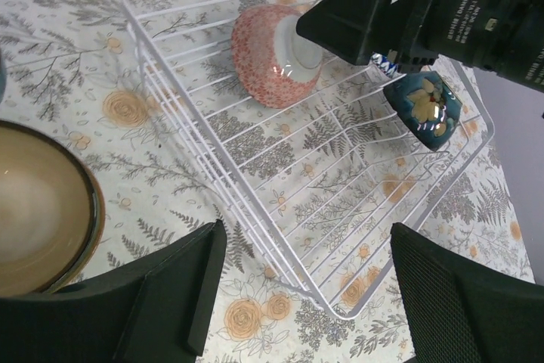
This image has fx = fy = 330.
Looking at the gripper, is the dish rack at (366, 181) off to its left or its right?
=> Right for the dish rack at (366, 181).
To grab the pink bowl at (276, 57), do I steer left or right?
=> That's left.
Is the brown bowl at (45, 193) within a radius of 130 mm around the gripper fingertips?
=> no
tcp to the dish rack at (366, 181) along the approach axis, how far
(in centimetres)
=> Roughly 23 cm.
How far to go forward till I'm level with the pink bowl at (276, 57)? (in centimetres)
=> The pink bowl at (276, 57): 23 cm.
